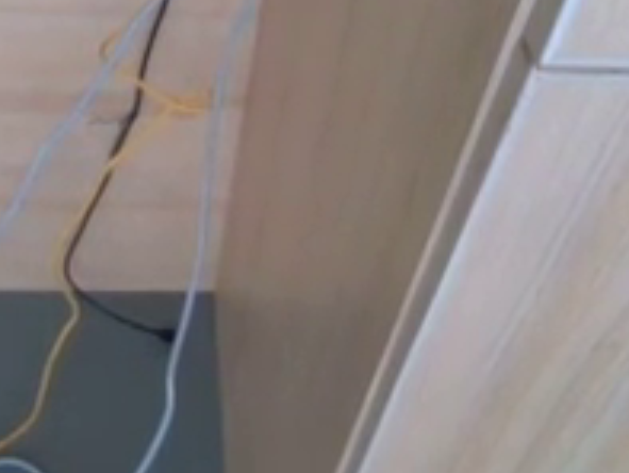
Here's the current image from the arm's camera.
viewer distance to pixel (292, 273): 76.4 cm.
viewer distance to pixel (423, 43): 48.6 cm.
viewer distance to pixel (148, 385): 112.6 cm.
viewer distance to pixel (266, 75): 87.4 cm.
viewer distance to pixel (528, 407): 54.9 cm.
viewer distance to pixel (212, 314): 118.3 cm.
